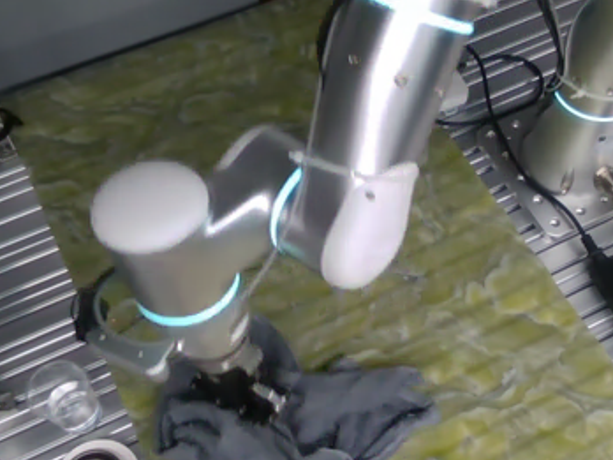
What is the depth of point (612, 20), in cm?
94.7
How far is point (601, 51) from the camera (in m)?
0.987
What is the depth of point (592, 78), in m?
1.024
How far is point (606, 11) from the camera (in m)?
0.945
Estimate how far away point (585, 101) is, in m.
1.061
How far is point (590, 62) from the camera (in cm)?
100.8
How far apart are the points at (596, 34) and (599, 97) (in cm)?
9.3
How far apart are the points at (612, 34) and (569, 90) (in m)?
0.116
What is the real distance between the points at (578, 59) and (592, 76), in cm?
2.8
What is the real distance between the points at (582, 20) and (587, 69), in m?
0.060
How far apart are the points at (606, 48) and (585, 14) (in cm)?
5.1
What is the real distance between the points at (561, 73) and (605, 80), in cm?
7.3
